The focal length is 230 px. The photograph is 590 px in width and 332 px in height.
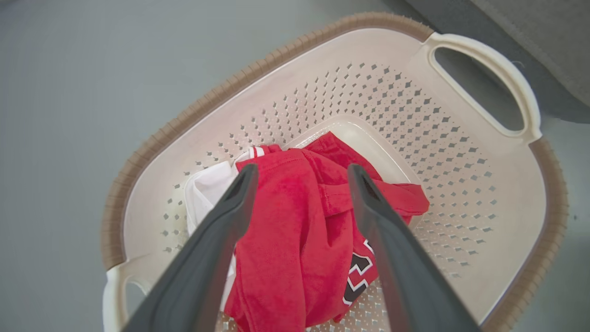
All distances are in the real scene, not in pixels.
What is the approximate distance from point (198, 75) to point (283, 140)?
6.17 inches

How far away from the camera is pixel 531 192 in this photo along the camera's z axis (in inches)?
6.22

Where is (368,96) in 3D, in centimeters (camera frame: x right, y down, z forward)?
(8.7, -7.5, 25.9)

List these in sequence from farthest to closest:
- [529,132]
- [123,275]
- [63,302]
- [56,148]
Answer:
[56,148]
[63,302]
[529,132]
[123,275]

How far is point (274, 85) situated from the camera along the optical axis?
0.201 metres

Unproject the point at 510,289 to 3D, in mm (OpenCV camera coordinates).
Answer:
(136, 81, 132)

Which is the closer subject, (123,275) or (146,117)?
(123,275)

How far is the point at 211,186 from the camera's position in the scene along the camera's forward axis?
213 mm

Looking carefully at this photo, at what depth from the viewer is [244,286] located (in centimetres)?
16.7

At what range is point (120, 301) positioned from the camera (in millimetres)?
112

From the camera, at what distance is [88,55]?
0.307 m

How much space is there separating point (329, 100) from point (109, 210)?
23.7 centimetres

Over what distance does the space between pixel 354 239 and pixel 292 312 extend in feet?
0.252

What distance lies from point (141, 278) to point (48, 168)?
26.7 cm

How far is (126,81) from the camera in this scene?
303mm

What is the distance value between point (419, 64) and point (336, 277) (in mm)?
199

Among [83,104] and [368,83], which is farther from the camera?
[83,104]

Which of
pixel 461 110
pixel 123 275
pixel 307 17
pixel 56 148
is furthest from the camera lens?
pixel 307 17

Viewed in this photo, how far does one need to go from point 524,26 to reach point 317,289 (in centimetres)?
32.3

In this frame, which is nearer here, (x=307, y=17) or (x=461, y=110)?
(x=461, y=110)

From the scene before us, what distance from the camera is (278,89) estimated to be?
0.686 feet

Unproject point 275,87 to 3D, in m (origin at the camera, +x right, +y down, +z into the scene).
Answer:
(-0.017, -0.067, 0.204)

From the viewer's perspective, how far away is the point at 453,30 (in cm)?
28.2
